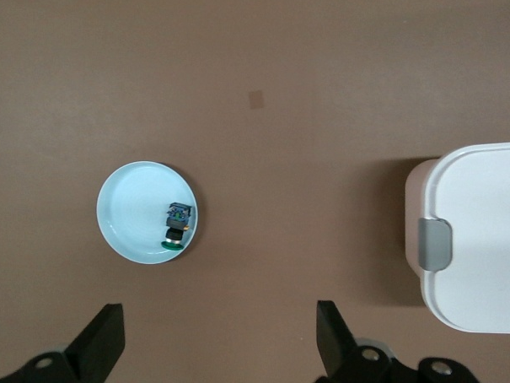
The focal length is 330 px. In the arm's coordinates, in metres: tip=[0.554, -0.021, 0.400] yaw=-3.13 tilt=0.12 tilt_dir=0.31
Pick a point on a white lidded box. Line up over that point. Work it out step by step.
White lidded box: pixel (476, 231)
Going straight down, the gripper lands at: (263, 191)
Gap right in the picture ≈ 0.264 m
Gap up in the picture ≈ -0.027 m
Picture right, in the arm's axes = (cos(yaw), sin(yaw)) = (cos(-3.13), sin(-3.13)) = (-1.000, -0.012)
Picture up, in the arm's axes = (-sin(yaw), cos(yaw)) = (0.012, -1.000)
Move = gap right * picture right + gap up * picture up = 0.264 * (-1.000, -0.012) + (-0.027) * (0.012, -1.000) = (-0.264, 0.024) m
New position = tip + move = (0.554, -0.021) + (-0.264, 0.024) = (0.290, 0.003) m
Length of the move = sqrt((-0.264)^2 + 0.024^2) = 0.265 m
Lined up before moving (within 0.02 m)? 0.265 >= 0.02, so no
